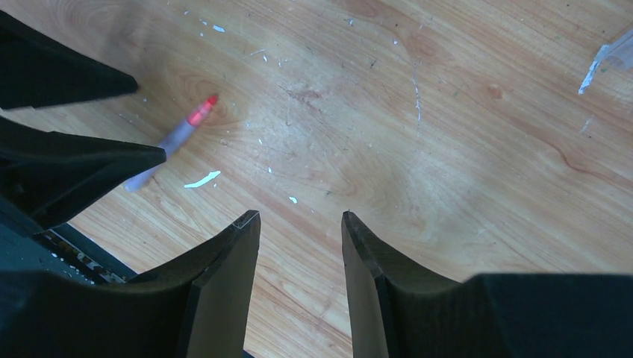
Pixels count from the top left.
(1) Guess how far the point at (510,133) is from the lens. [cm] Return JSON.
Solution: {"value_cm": 18.4}
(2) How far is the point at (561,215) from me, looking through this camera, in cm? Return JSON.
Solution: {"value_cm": 18.7}
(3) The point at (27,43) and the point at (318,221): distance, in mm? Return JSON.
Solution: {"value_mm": 194}
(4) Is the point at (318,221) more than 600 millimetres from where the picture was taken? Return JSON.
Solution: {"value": false}
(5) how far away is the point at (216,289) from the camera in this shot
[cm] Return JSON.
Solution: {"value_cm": 8.4}
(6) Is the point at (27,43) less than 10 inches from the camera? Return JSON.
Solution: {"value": true}
